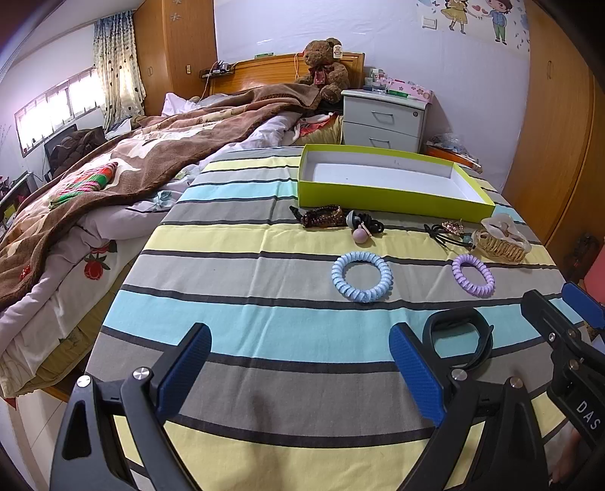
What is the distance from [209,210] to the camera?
0.911 feet

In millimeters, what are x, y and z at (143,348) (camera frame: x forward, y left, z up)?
(146, 125, -71)

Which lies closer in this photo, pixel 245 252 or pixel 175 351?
pixel 175 351

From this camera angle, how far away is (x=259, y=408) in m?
0.122

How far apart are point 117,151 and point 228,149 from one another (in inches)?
29.09

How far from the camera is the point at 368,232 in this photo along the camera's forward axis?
21.9cm

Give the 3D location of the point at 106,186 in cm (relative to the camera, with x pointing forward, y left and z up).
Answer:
(53.8, 62.9, 24.1)

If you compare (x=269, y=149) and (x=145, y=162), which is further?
(x=145, y=162)

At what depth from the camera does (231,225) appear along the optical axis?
0.251m

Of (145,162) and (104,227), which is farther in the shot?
(145,162)

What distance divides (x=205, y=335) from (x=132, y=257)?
48.8 centimetres

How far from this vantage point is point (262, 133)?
0.677 meters

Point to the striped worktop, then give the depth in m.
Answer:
(245, 264), 0.210 m

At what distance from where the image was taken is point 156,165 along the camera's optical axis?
1.751ft

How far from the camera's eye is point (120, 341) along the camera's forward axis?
0.485 ft

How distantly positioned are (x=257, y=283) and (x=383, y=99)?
3.425 ft

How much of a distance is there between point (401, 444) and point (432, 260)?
17.3 centimetres

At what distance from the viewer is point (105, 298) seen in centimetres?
41.3
